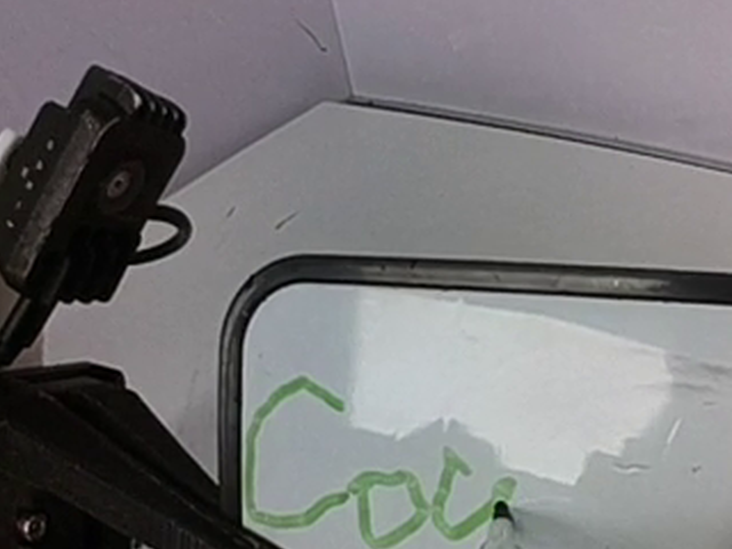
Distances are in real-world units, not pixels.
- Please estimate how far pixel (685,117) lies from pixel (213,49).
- 42.9 cm
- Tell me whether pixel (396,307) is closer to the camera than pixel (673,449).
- no
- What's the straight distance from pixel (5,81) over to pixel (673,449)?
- 60.0 cm
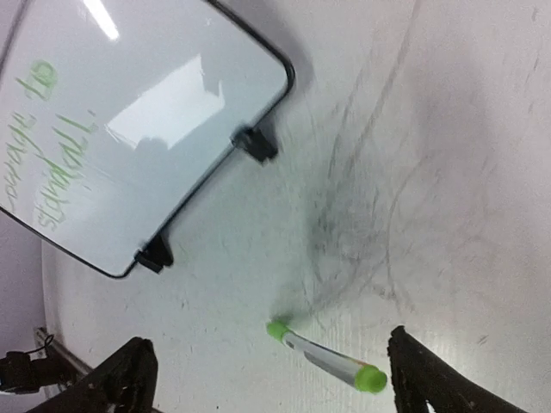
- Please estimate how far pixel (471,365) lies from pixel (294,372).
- 13.1 cm
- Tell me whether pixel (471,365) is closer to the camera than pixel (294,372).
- yes
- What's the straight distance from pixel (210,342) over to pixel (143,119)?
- 20.4 cm
